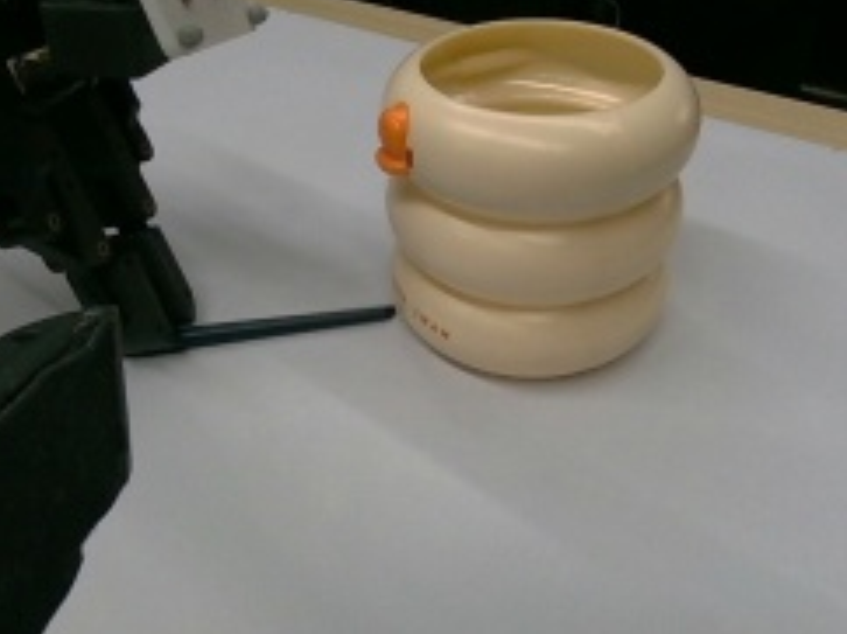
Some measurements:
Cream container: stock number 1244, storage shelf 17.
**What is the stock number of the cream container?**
The stock number of the cream container is 1244.

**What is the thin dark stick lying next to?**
The thin dark stick is lying next to the base of the cream-coloured container.

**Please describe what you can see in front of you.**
A glossy cream container with an open top and a small orange piece on its side stands on a pale surface. A thin dark stick lies beside it, and black gripper parts fill the left side of the view. The area behind the surface is dark.

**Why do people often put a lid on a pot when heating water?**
A lid keeps heat and steam in, so the water boils faster and uses less energy.

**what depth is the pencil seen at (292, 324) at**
Somewhere near 293 mm.

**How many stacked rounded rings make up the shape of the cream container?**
The container is made up of three stacked rounded rings.

